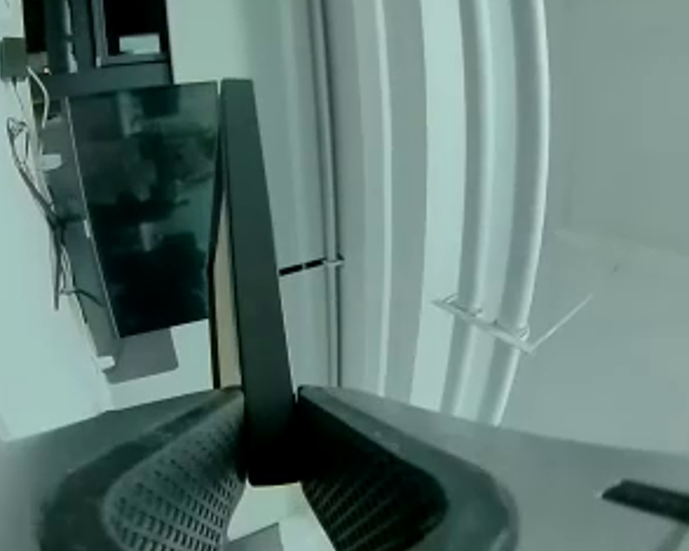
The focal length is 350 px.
Distance between point [348, 76] and point [62, 320] please
a) 1180 millimeters b) 2298 millimeters
Answer: a) 1180 millimeters
Tell me the distance from the camera to point [273, 24].
a) 1045 millimeters b) 434 millimeters c) 673 millimeters
Answer: a) 1045 millimeters
Where along the depth axis is point [62, 320], counting from the camera?
a) 654 millimeters b) 415 millimeters
Answer: a) 654 millimeters
How distant is point [444, 43] from point [153, 207]?
a) 542 millimeters b) 1122 millimeters
Answer: b) 1122 millimeters
How far is point [153, 207] from where the picture was taken?
a) 1231 millimeters b) 713 millimeters
Answer: b) 713 millimeters
between point [17, 24] and point [348, 76] which is further from camera
a) point [17, 24] b) point [348, 76]
Answer: b) point [348, 76]
